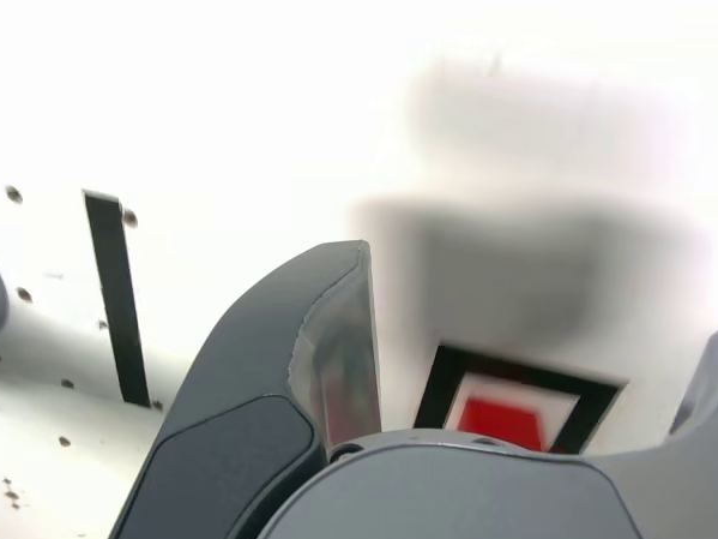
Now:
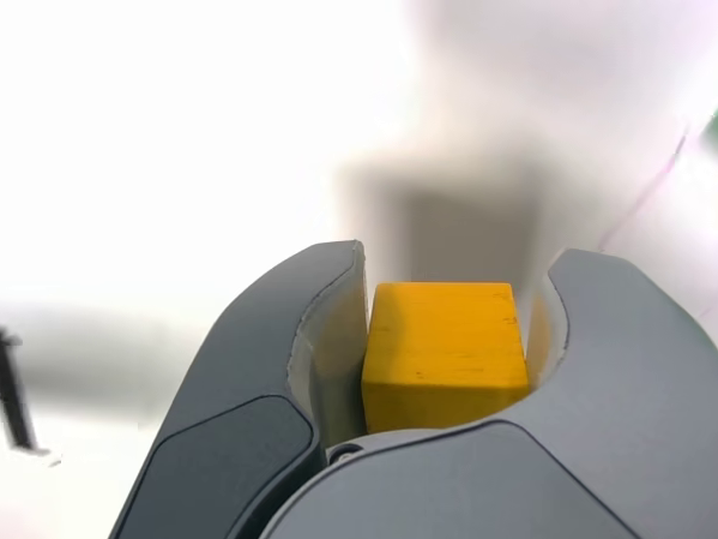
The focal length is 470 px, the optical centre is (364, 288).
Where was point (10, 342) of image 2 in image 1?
[123, 224]
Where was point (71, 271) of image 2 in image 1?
[207, 71]
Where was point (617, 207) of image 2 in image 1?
out of view
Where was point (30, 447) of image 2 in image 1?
[141, 401]
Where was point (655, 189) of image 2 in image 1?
out of view
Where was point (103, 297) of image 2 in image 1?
[248, 107]
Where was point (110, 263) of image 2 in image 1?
[262, 39]
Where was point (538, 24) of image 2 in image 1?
out of view
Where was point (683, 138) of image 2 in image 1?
out of view
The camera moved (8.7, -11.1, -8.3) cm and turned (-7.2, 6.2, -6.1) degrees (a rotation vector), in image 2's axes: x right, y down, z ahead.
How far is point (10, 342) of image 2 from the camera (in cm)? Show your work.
Match in image 1: (123, 224)
Lens distortion: small
Without the rotation = (123, 224) rotated by (7.2, -6.2, 6.1) degrees = (59, 125)
Disparity in y = 125 - 342 = -217 px
Pixels from centre = 125 - 288 = -163 px
Depth = (focal length * move down - pixels from centre * move ahead) / disparity = (470 * (-11.1) - (-163) * (-8.3)) / (-217) = (-5217 - 1352.9) / (-217) = -6569.9 / (-217) = 30.3 cm
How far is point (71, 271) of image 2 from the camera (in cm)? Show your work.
Match in image 1: (207, 71)
Lens distortion: small
Without the rotation = (207, 71) rotated by (7.2, -6.2, 6.1) degrees = (165, -38)
Disparity in y = -38 - 271 = -309 px
Pixels from centre = -38 - 288 = -326 px
Depth = (focal length * move down - pixels from centre * move ahead) / disparity = (470 * (-11.1) - (-326) * (-8.3)) / (-309) = (-5217 - 2705.8) / (-309) = -7922.8 / (-309) = 25.6 cm
